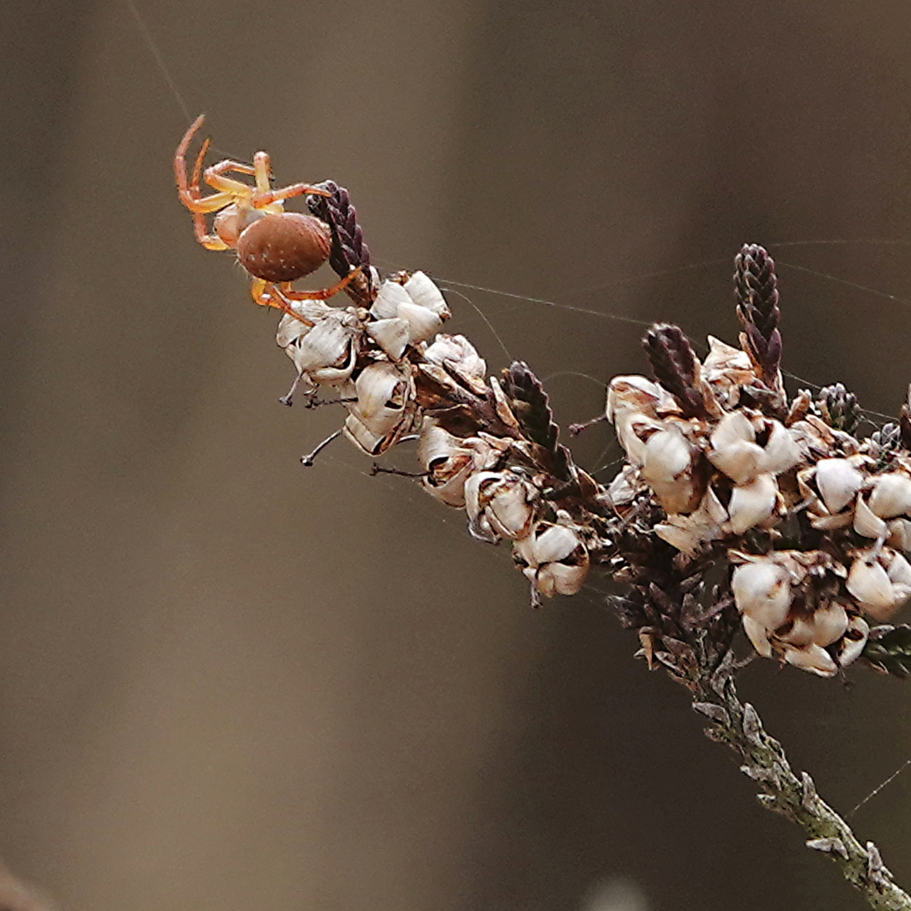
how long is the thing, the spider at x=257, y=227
1.1 centimetres
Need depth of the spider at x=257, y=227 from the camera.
7.5 centimetres
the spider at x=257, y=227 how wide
0.6 centimetres
